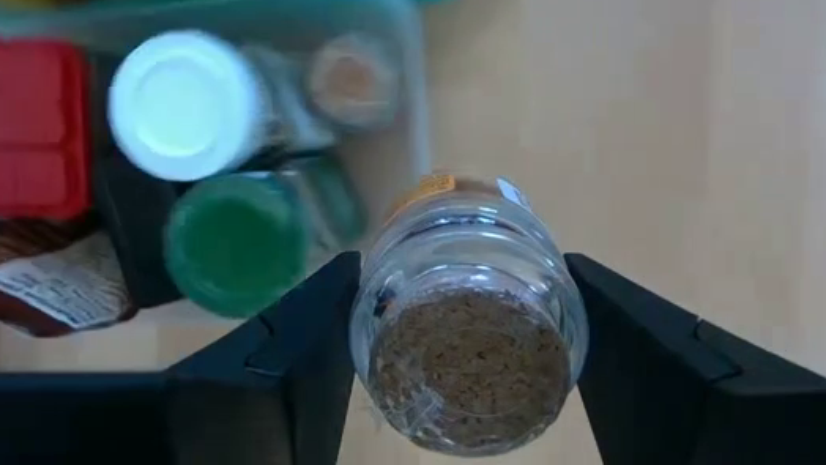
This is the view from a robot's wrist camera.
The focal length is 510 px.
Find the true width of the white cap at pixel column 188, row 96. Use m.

0.046 m

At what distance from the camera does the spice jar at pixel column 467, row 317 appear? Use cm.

7.8 cm

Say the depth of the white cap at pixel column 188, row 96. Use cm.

15.0 cm

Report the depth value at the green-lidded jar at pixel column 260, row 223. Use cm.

15.2 cm

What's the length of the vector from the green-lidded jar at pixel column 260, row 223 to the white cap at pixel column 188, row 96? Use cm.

4.3 cm

